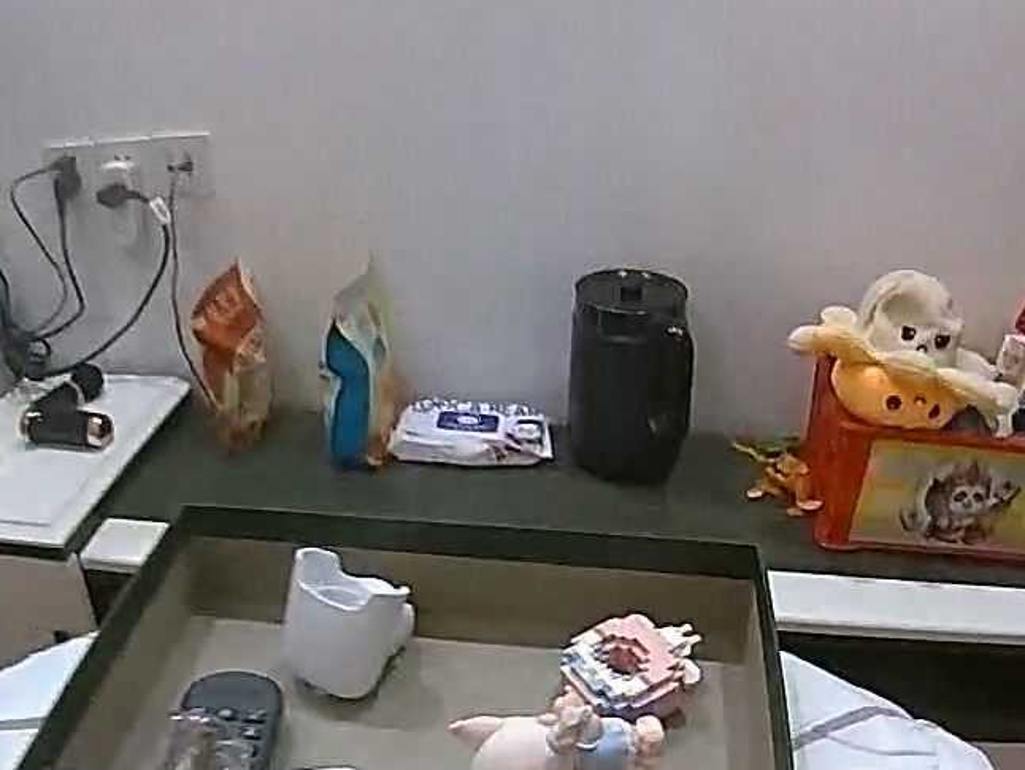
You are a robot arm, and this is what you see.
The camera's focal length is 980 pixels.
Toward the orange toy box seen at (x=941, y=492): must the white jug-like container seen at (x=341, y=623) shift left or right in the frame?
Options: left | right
right
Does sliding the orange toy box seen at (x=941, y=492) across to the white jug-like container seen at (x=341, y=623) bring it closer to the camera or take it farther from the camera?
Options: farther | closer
closer
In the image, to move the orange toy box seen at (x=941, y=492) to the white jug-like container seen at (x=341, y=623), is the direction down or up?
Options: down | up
down
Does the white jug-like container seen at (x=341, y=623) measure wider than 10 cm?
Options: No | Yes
No
